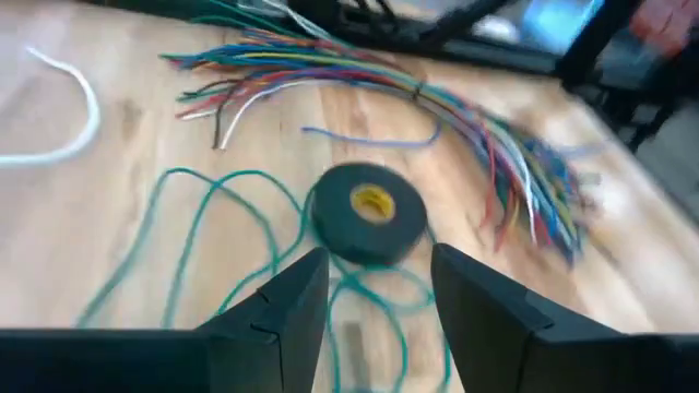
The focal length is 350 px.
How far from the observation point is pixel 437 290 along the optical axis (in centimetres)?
9.8

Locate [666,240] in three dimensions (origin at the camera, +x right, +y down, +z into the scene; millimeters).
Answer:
(285, 37, 317)

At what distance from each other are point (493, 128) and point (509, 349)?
293mm

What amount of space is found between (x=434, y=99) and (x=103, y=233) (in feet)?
0.97

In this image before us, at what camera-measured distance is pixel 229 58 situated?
327 mm

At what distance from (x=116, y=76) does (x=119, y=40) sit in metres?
0.06

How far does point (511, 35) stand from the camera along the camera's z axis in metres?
0.50

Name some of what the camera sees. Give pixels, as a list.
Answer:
- black tape ring (369, 211)

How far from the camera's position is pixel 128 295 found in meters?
0.19

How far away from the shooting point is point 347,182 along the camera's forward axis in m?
0.25

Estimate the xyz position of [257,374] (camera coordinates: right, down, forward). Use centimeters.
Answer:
(-1.2, 2.3, 4.6)

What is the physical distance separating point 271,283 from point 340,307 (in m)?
0.14

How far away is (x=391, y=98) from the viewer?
36.5 cm

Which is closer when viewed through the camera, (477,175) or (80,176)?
(80,176)

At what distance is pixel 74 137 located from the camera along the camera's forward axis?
0.815 feet

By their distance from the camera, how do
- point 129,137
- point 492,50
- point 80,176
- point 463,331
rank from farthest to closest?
1. point 492,50
2. point 129,137
3. point 80,176
4. point 463,331

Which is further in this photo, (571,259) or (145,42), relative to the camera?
(145,42)

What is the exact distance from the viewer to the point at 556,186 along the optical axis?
29.6 cm
